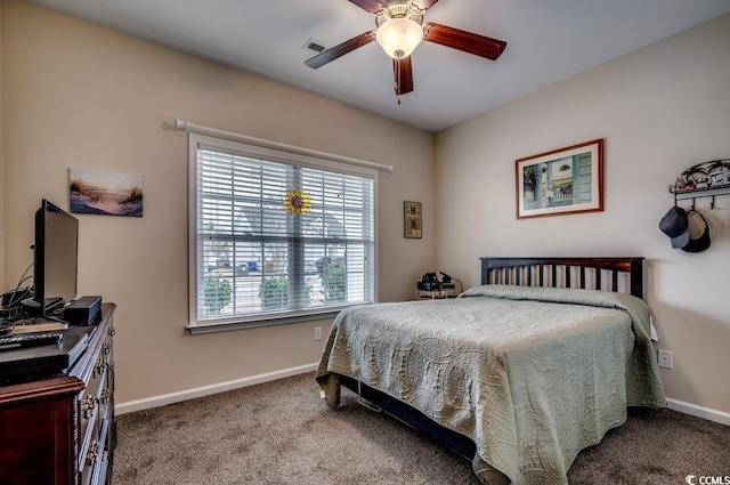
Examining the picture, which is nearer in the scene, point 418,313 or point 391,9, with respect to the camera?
point 391,9

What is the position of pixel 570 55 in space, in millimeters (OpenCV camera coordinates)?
(1650, -1500, 2758)

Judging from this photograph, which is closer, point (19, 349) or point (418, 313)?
point (19, 349)

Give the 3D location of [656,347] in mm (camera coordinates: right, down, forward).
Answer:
(2182, 786, 2576)

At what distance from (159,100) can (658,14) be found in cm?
355

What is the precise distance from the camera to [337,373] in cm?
247

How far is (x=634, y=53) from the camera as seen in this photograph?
2.71 m

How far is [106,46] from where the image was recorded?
7.92 ft

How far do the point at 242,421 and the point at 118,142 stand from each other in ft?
7.00

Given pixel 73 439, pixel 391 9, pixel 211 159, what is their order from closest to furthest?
pixel 73 439
pixel 391 9
pixel 211 159

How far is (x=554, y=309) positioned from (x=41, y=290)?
8.89ft

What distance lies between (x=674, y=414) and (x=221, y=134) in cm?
396

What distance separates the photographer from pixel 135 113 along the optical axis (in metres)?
2.50

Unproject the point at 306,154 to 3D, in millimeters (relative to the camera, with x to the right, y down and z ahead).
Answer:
(-567, -848, 3320)

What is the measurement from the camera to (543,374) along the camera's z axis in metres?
1.59

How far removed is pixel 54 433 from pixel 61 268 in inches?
45.6

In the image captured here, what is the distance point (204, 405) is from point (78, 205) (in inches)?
64.9

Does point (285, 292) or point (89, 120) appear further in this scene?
point (285, 292)

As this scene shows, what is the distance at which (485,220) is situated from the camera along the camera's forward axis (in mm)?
3816

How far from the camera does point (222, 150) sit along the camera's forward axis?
286 centimetres

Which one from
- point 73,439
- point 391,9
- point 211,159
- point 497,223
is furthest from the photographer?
point 497,223

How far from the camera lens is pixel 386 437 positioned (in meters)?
2.10

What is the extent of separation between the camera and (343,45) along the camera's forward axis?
2055 millimetres
